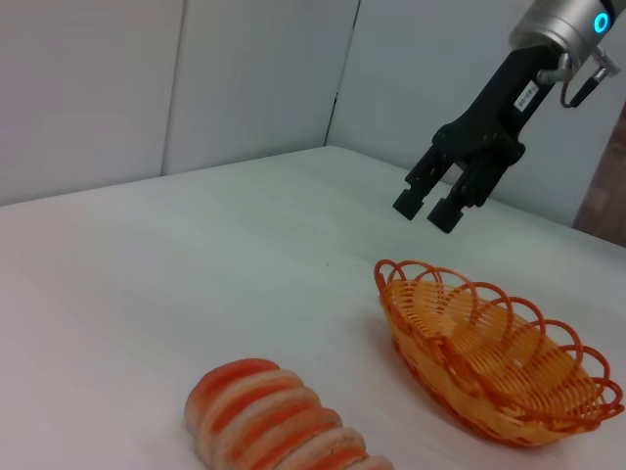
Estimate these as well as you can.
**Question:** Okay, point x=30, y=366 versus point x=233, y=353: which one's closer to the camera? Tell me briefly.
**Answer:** It looks like point x=30, y=366 is nearer.

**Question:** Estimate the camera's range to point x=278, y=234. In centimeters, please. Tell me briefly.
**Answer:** Roughly 53.5 cm from the viewpoint.

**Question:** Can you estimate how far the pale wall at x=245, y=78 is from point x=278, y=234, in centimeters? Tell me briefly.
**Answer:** Close to 21.8 cm.

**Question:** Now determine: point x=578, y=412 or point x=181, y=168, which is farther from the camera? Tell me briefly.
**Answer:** Point x=181, y=168 lies farther out.

